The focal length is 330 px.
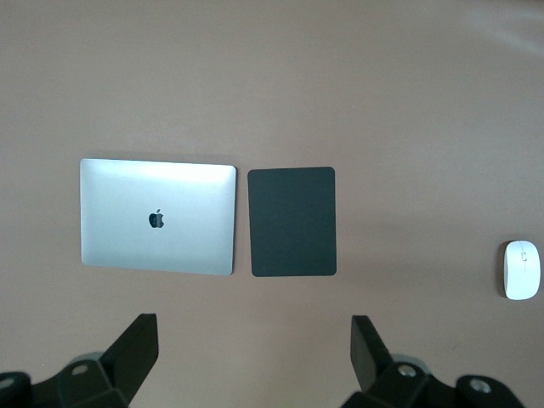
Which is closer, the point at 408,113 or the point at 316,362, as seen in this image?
the point at 408,113

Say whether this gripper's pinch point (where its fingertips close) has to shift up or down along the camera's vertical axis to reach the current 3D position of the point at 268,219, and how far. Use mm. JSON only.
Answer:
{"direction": "up", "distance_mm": 39}

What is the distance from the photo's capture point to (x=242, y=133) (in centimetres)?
61.8

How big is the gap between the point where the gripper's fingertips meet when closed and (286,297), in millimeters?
496

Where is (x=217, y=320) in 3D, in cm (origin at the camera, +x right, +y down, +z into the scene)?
(-11.5, 22.5, 65.7)

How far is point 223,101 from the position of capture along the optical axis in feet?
2.01

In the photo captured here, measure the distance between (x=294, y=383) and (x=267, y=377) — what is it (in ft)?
0.18

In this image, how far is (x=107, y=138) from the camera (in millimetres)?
631

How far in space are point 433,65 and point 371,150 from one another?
0.18 meters

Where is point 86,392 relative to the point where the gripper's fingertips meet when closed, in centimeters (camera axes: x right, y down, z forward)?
(-4.2, -1.1, -7.3)

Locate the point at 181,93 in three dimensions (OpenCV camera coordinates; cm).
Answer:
(-17.5, -21.5, 61.5)

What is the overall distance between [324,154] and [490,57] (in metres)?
0.34

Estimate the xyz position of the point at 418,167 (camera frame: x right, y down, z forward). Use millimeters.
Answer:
(267, -74, 609)

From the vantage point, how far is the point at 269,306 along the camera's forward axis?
2.130ft

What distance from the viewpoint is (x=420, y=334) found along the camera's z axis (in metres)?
0.64

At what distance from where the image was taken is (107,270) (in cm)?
65.7

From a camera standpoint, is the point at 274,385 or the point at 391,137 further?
the point at 274,385

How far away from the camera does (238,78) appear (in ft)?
2.00

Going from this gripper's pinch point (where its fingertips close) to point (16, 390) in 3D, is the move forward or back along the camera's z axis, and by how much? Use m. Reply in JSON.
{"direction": "back", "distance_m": 0.070}

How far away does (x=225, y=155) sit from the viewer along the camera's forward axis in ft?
2.04

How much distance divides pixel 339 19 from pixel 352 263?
1.476 feet

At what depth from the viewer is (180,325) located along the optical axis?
662 mm

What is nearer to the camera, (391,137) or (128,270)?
(391,137)

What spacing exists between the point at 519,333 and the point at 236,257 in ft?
1.86

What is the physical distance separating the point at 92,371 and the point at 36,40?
2.447ft
